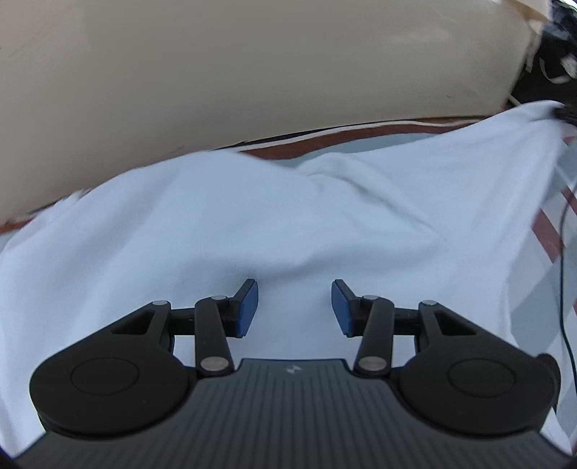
Looking through the camera, the surface at (217, 371) is about sixty millimetres away.
In the comparison between the surface at (377, 276) and the beige upholstered panel @ (252, 72), the closer to the camera is the surface at (377, 276).
For the surface at (228, 369) versus the surface at (286, 6), closer to the camera is the surface at (228, 369).
The real-world distance between the beige upholstered panel @ (252, 72) and the surface at (218, 30) is approximately fifty-seven millimetres.
The surface at (461, 346) appears at a camera distance of sixty-three millimetres.
